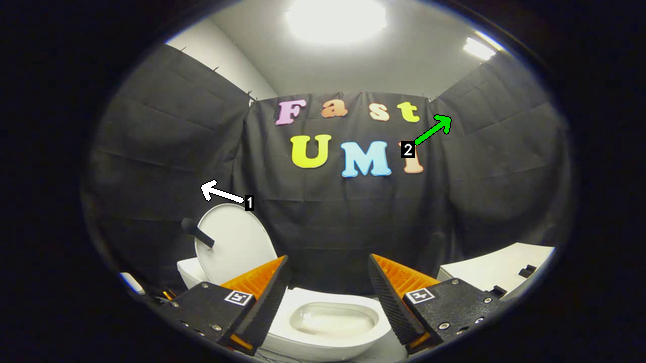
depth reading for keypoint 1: 92.5 cm
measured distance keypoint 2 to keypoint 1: 201.1 cm
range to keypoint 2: 100.8 cm
